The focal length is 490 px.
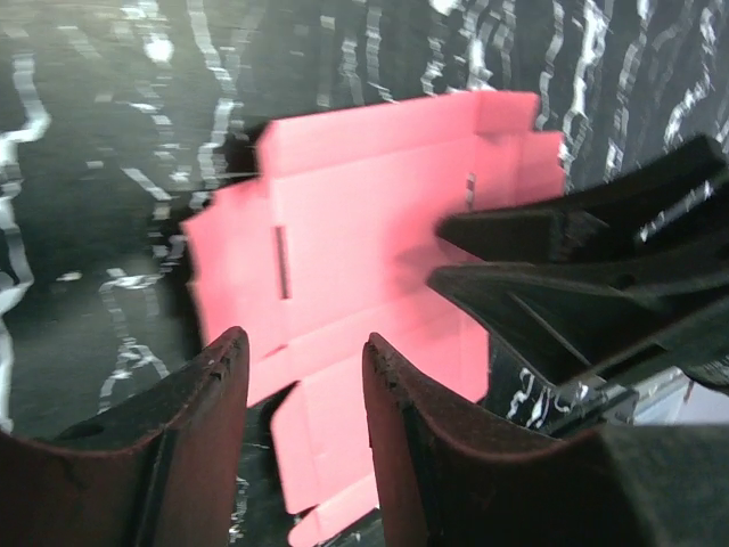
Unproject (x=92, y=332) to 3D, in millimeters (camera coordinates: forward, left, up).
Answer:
(169, 99, -21)

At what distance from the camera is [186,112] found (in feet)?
0.548

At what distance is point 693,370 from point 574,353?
0.055 meters

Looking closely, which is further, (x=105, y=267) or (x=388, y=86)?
(x=388, y=86)

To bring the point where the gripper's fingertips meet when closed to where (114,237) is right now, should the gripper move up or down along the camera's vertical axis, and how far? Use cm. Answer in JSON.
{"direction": "up", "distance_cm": 3.2}

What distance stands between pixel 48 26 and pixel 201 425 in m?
0.127

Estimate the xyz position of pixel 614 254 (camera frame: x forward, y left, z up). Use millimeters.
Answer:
(255, -122, 9)

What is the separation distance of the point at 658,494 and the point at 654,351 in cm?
21.3

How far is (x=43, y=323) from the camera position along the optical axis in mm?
157

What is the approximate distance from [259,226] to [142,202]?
1.89 inches

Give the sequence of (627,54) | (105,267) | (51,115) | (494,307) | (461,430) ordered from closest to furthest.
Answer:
(461,430) < (51,115) < (105,267) < (494,307) < (627,54)

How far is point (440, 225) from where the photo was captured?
0.268 metres

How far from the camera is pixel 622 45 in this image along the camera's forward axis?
1.094 ft

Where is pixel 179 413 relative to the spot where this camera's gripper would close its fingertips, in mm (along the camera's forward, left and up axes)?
(-68, 12, -4)

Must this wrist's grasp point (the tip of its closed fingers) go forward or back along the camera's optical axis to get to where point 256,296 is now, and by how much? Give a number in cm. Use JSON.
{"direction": "forward", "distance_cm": 6.2}

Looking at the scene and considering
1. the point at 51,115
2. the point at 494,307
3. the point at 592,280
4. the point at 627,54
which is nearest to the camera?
the point at 51,115

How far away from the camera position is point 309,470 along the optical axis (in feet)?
0.855

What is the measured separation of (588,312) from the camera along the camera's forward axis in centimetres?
22.2

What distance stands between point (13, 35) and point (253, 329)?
0.442ft

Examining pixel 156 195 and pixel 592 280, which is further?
pixel 592 280

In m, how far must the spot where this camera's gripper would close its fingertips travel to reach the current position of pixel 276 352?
0.083

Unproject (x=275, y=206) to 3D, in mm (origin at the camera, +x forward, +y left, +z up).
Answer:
(202, 37, 28)

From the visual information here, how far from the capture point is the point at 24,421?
0.535ft

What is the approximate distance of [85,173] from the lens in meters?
0.152

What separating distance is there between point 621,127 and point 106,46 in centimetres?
34.5

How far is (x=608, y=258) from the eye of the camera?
0.257 m

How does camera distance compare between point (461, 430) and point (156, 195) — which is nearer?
point (461, 430)
